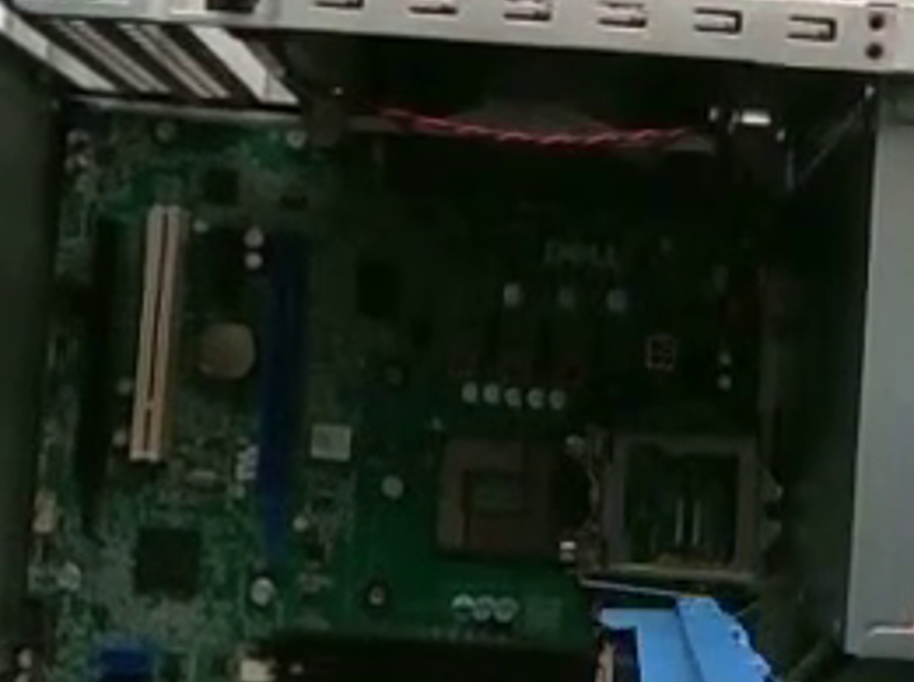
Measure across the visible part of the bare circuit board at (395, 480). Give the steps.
True size ≈ 24.4 cm
Endpoints: (40, 451), (766, 512)
Size in the image = sqrt((766 - 40)^2 + (512 - 451)^2) = 729 px
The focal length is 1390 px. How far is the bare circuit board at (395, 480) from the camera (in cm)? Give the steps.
Distance = focal length * true size / size in the image = 1390 * 24.4 / 729 = 46.5 cm
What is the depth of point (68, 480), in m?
0.467
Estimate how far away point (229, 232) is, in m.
0.469
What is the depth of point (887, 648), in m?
0.331
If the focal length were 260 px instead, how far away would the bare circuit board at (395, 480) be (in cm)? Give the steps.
Distance = focal length * true size / size in the image = 260 * 24.4 / 729 = 8.7 cm
